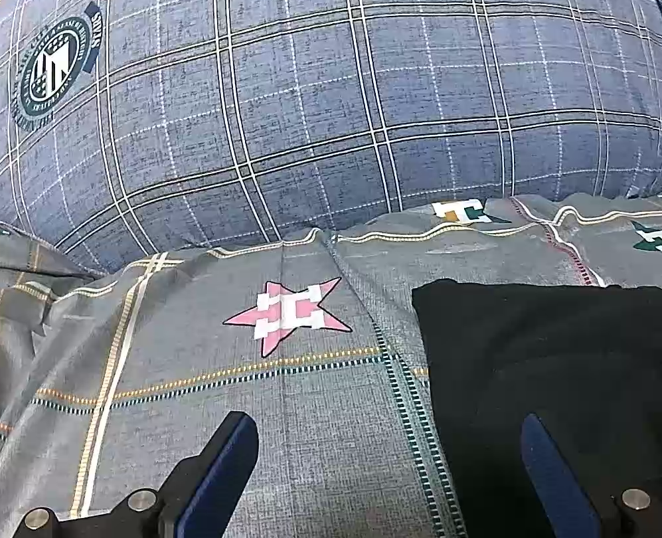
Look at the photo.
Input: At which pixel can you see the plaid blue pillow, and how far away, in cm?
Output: (x=341, y=82), 43.5cm
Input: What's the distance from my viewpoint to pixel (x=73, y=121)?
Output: 41.4cm.
